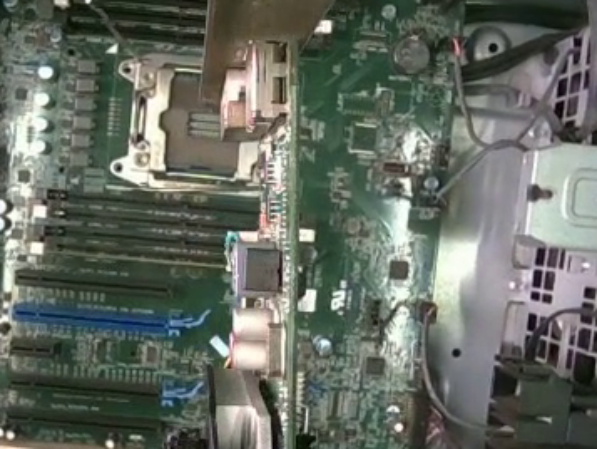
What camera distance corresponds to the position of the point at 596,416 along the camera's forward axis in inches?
13.26

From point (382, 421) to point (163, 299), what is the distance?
15.0 centimetres

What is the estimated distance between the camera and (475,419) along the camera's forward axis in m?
0.416

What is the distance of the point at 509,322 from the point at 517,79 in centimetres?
14.8

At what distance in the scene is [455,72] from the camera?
1.265 feet

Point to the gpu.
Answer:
[261, 312]

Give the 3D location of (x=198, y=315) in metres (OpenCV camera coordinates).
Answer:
(-0.058, 0.053, 0.377)

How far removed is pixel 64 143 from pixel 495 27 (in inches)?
10.46

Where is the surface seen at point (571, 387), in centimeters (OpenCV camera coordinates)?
(13.2, 8.0, 33.7)

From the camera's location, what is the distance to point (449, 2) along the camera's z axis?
0.402 m

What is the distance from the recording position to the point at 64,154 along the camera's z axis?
14.36 inches

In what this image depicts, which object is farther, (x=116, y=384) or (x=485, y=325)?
(x=485, y=325)

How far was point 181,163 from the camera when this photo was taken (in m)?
0.374

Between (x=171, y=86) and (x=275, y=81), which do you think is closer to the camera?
(x=275, y=81)

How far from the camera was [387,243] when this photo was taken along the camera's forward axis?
1.303ft

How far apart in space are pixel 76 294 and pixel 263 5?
0.289m

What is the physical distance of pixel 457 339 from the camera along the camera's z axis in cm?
41.9

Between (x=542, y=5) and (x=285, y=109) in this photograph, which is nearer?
(x=285, y=109)
